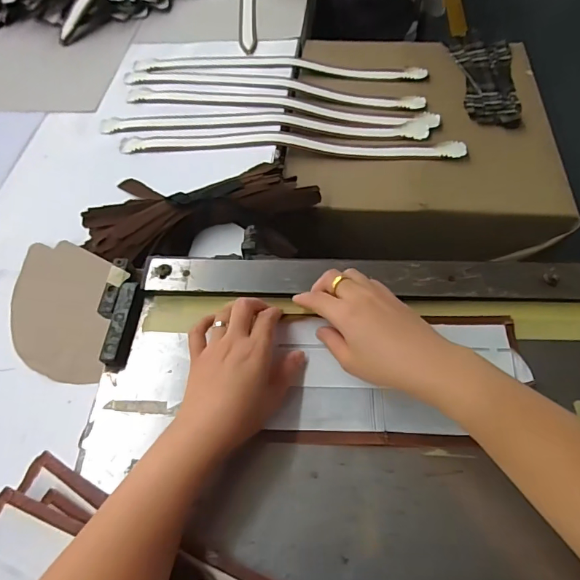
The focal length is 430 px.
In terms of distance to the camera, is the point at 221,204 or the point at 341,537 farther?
the point at 221,204

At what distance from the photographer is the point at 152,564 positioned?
10.19 inches

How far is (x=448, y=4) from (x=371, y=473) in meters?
2.72

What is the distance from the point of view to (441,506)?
0.32 meters

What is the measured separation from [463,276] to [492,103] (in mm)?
513

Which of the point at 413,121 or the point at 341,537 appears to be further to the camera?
the point at 413,121

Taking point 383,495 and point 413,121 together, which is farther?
point 413,121

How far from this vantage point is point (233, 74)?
2.737 ft

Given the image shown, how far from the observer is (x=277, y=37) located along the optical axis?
35.55 inches

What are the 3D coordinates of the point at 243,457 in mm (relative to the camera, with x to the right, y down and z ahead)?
(-37, 134, 343)

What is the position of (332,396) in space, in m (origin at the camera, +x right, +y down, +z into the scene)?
(0.036, 0.090, 0.362)

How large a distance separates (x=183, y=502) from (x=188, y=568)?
53 millimetres

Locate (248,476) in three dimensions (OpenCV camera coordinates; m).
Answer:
(-0.033, 0.145, 0.333)

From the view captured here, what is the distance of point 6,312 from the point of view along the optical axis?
0.59 metres

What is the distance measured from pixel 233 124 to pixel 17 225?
38.4 centimetres

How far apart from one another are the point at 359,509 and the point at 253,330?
15.4 centimetres

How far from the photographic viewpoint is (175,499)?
0.905ft

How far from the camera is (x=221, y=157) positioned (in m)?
0.73

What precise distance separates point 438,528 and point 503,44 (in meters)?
0.92

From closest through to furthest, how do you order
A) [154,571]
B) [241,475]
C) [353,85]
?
1. [154,571]
2. [241,475]
3. [353,85]

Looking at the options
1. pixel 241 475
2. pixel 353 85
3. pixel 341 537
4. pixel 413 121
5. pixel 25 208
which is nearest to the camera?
pixel 341 537

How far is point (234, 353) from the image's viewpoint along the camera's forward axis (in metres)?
0.33

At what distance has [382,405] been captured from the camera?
0.35 m
